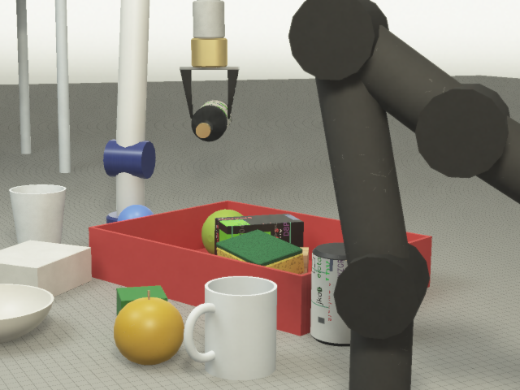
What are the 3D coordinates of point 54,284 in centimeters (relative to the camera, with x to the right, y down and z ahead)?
(-28.1, 12.3, 129.2)

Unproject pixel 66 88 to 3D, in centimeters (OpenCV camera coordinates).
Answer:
(-47.7, -26.3, 232.5)

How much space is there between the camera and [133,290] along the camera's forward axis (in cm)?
113.7

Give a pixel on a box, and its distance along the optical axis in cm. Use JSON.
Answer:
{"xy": [46, 266], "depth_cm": 127.1}

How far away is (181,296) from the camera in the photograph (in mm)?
1275

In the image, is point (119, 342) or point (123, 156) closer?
point (119, 342)

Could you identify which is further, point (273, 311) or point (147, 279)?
point (147, 279)

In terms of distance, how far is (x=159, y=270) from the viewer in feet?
4.259

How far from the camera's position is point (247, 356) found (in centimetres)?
99.7

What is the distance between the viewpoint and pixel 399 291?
2.536 feet

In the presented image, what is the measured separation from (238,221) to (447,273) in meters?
0.330

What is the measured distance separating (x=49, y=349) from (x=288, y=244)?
1.145ft

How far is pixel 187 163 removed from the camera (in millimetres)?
2539

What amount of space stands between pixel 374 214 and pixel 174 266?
0.545m

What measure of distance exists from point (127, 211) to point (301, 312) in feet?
1.762

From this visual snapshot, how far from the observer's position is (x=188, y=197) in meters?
2.053

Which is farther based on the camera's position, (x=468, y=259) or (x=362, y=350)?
(x=468, y=259)

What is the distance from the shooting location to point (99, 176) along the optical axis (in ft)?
7.575

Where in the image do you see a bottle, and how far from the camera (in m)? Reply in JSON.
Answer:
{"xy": [211, 120], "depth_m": 1.988}
